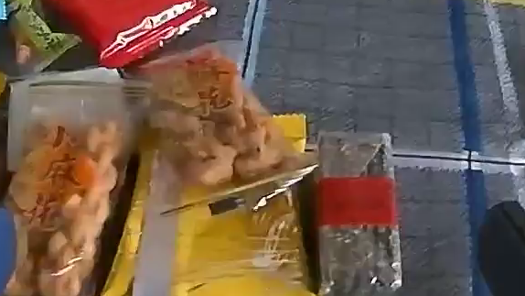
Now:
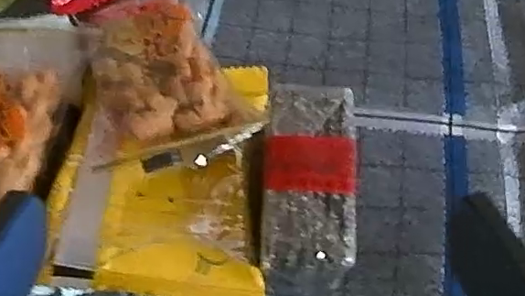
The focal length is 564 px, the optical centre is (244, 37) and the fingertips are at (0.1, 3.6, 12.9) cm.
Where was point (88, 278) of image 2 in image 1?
out of view
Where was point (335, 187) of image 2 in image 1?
[382, 221]
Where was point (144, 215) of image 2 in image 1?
[211, 253]
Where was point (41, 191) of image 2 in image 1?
[111, 235]
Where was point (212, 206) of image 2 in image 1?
[272, 242]
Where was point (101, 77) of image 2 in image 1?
[163, 129]
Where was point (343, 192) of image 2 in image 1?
[389, 225]
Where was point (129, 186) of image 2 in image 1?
[195, 227]
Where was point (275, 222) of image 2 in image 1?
[332, 253]
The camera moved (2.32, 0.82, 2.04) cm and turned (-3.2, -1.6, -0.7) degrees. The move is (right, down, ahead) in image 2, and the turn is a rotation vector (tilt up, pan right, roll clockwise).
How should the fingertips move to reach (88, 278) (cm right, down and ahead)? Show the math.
Match in image 1: out of view, so can't triangulate
Depth: about 14.7 cm
Right of the camera: about -4.5 cm
Down from the camera: about 6.9 cm
From the fingertips = (right, down, depth) - fingertips = (-4.5, 6.9, 14.7) - (0.1, 3.6, 12.9) = (-4.6, 3.3, 1.8) cm
Between the fingers? no
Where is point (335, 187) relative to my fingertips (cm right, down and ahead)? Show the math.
Match in image 1: (382, 221)
Lens distortion: too large to triangulate
Depth: about 15.9 cm
Right of the camera: about 2.7 cm
Down from the camera: about 4.4 cm
From the fingertips = (right, down, depth) - fingertips = (2.7, 4.4, 15.9) - (0.1, 3.6, 12.9) = (2.6, 0.8, 3.0) cm
Between the fingers? no
